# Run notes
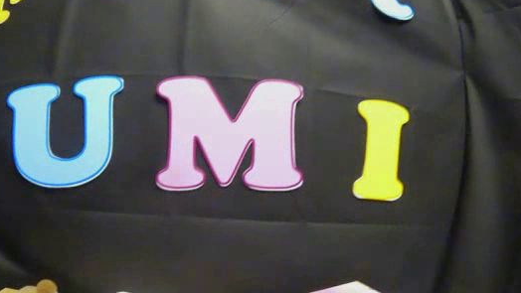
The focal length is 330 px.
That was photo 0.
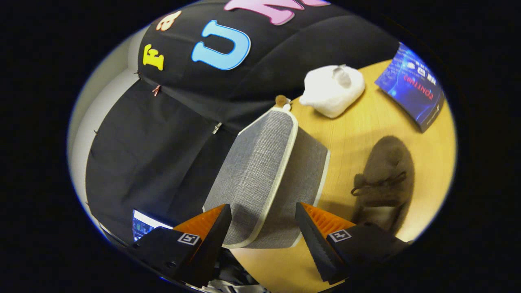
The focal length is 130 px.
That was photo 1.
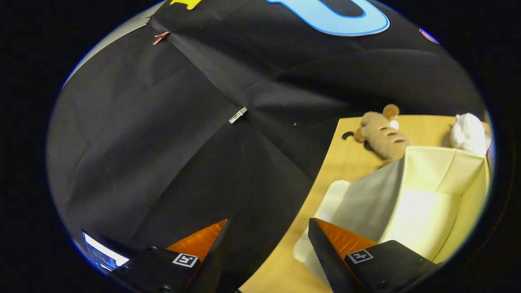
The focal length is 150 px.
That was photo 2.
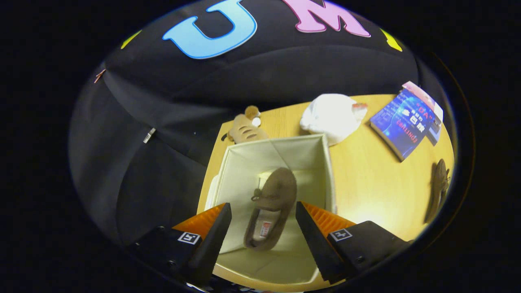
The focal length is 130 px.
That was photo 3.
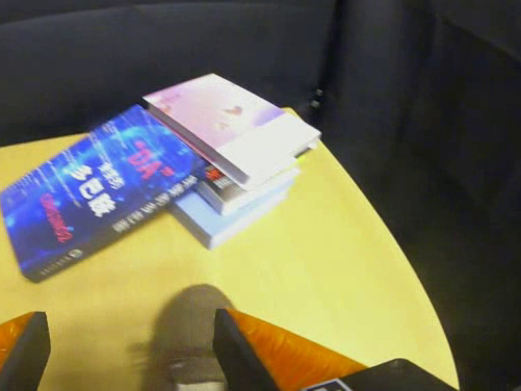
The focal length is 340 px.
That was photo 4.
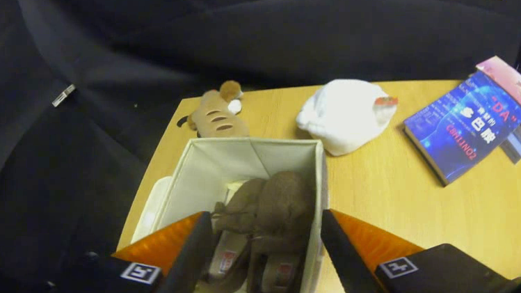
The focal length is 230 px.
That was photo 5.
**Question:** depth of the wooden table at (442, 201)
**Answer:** Roughly 30.7 cm.

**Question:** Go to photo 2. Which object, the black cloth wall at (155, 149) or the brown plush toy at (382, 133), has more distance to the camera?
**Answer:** Farther: the black cloth wall

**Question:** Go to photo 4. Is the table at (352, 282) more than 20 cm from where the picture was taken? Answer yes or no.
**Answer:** Yes

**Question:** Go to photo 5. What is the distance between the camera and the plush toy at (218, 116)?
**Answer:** Maybe 51.5 cm.

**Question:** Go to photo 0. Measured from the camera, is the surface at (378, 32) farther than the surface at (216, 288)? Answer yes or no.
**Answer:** Yes

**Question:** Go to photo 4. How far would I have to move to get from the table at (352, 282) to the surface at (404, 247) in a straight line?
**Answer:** They're about 50.9 cm apart.

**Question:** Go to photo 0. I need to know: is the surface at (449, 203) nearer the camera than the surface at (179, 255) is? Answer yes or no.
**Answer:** No

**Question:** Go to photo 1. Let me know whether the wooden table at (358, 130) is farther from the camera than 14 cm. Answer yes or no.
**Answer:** Yes

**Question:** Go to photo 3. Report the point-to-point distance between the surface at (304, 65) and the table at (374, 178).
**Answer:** Roughly 48.6 cm.

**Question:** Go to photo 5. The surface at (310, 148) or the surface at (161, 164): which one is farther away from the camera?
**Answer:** Probably the surface at (161, 164).

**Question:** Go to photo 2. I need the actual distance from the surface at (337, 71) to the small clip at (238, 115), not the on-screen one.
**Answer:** roughly 50.0 cm

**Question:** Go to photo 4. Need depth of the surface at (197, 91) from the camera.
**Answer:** Estimated at 55.2 cm.

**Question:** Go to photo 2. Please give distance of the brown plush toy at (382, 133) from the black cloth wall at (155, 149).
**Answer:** The distance is about 76.1 cm.

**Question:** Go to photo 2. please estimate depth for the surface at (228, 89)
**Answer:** It's 69.0 cm away.

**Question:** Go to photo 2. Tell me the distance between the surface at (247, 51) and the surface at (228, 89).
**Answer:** It comes to 23.7 cm.

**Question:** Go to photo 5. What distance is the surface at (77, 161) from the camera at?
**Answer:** 66.1 cm from the camera.

